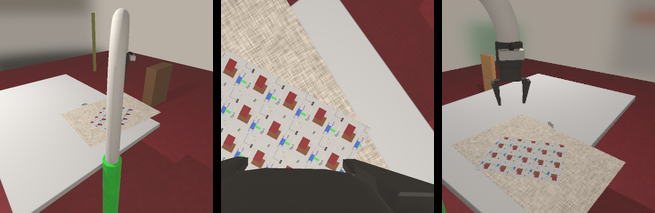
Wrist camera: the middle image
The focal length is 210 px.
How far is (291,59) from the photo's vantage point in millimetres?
376

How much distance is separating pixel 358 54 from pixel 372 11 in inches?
40.43

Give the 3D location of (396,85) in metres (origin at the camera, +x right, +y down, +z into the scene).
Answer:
(0.121, -0.038, 0.409)

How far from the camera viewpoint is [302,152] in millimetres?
387

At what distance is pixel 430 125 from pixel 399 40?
0.534 m

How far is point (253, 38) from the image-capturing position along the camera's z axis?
0.364 meters

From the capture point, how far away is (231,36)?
357 millimetres

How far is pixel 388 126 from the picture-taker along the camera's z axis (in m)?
0.411

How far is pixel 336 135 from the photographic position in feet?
1.299

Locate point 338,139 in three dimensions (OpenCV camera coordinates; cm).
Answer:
(1.9, 6.1, 39.7)

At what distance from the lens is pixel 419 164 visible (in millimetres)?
424

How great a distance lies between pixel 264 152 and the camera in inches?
14.82

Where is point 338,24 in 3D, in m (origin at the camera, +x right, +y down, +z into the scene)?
(0.018, -0.145, 0.387)

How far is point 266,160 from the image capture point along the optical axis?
37.7cm

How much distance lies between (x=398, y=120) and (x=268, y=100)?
239mm
